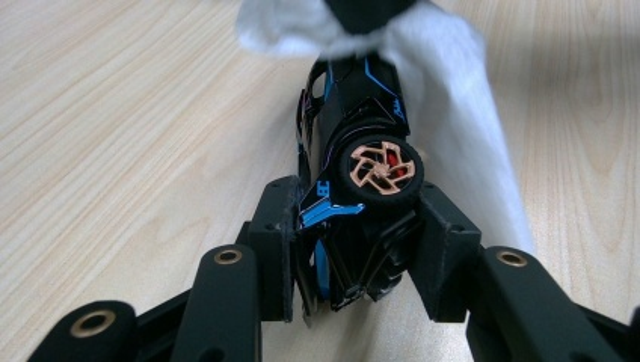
Prompt: how wide the wheel at column 381, row 169 is? (in centimeters) A rough figure will do. Tell me briefly.
Response: The wheel at column 381, row 169 is roughly 2 centimeters across.

Prompt: How far does the wheel at column 381, row 169 lie from the point of view of this shot? (in centimeters) A rough figure will do. Use a full sentence.
Response: The image puts the wheel at column 381, row 169 at a depth of 7 centimeters.

Prompt: What's the distance to the black toy car from the camera position? (in centimeters) A rough figure will do. Use a full sentence.
Response: In camera coordinates, the black toy car has a depth of 7 centimeters.

